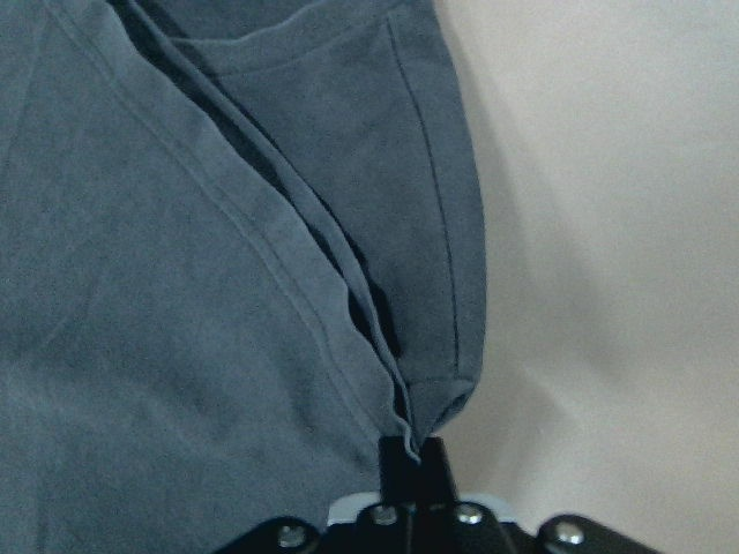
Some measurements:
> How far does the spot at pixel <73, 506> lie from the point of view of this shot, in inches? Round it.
9in.
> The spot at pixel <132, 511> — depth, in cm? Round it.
22cm.
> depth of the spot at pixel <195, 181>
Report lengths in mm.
213mm.
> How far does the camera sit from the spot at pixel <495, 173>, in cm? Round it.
20cm.
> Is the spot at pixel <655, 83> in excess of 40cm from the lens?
No.
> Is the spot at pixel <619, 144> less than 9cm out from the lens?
No.
